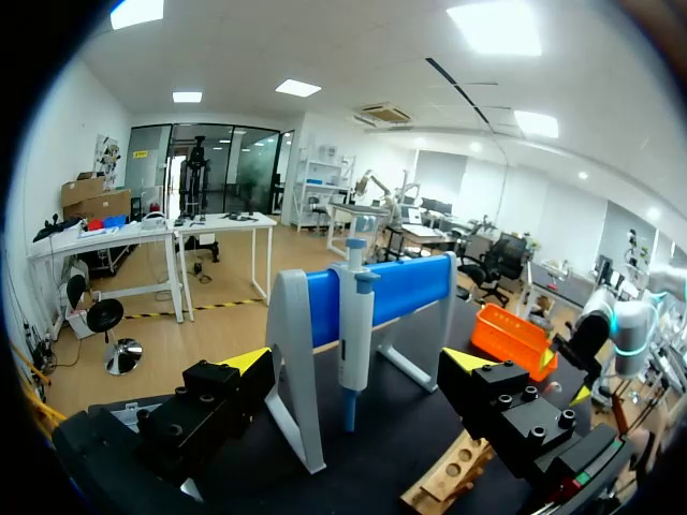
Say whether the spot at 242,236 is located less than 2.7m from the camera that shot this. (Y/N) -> N.
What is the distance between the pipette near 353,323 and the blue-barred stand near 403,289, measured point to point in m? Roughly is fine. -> Approximately 0.1m.
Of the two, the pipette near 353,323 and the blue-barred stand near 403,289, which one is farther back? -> The blue-barred stand.
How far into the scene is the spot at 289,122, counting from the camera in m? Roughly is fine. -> Approximately 4.5m.
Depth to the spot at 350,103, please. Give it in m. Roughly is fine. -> Approximately 3.3m.
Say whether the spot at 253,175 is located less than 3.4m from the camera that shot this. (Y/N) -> N.
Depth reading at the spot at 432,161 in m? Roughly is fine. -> Approximately 5.5m.
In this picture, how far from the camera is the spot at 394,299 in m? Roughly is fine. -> Approximately 0.3m.
